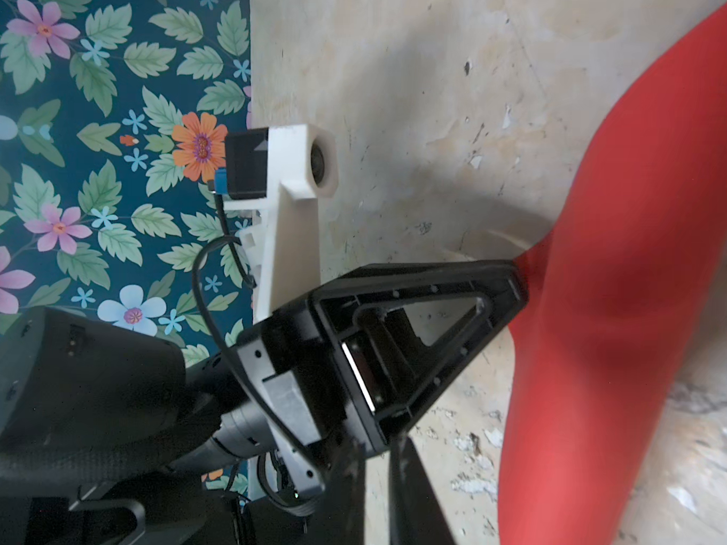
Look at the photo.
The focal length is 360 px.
1. How far does the camera sit from point 474,444 in inches?
7.7 inches, roughly.
2. How far does the camera sit from point 170,139 in inches?
21.9 inches, roughly.
3. How far does the camera sit from point 351,388 in inches?
5.5 inches, roughly.
